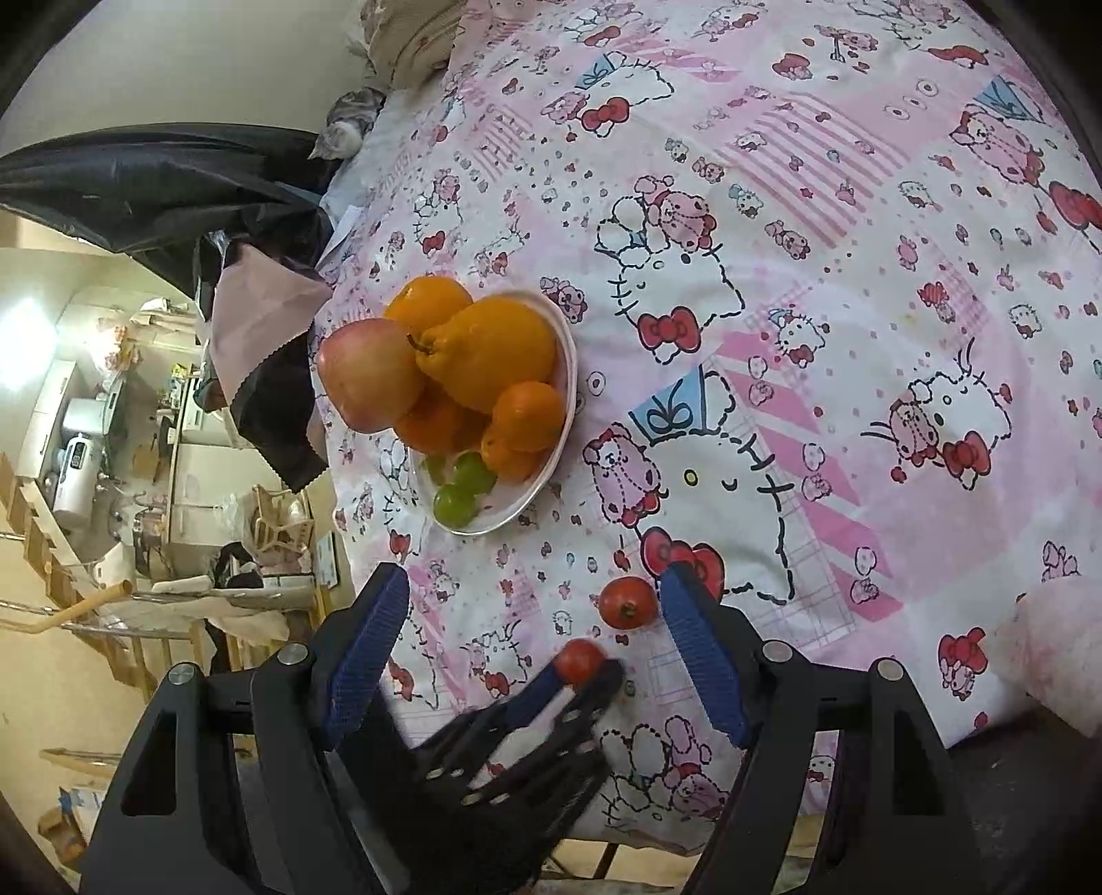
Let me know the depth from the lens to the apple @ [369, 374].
about 252 millimetres
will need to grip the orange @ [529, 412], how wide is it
about 45 millimetres
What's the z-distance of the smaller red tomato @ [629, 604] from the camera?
about 213 millimetres
